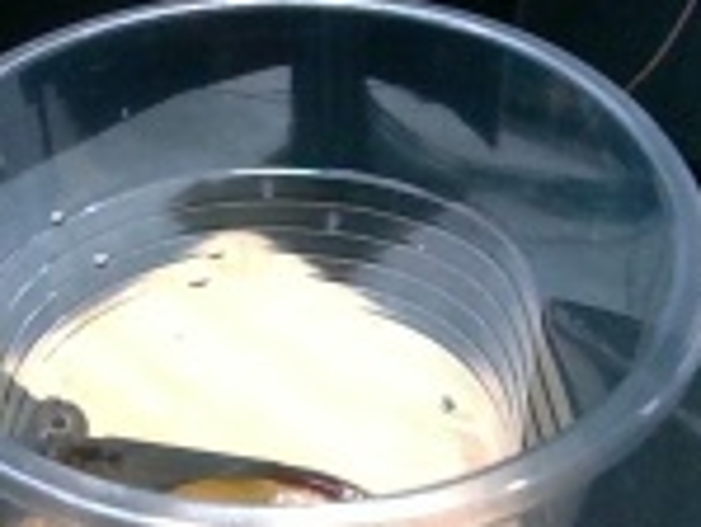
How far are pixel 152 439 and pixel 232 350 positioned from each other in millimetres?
18

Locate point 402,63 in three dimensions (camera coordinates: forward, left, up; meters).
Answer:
(0.105, -0.004, 0.020)

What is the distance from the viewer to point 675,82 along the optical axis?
1.488m

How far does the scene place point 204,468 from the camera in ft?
0.475

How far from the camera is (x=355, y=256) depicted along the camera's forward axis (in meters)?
0.126

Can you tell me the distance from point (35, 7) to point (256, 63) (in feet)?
4.310

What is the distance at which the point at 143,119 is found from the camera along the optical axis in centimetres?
10.9

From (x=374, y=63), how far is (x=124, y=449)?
66mm

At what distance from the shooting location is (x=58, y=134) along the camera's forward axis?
3.97 inches

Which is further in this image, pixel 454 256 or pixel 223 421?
pixel 223 421

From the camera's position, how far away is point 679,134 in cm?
155.8

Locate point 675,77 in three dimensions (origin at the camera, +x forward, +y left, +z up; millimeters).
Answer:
(1484, -417, 243)

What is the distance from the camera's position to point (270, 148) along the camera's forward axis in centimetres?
11.8

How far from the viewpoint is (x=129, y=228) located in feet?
0.390
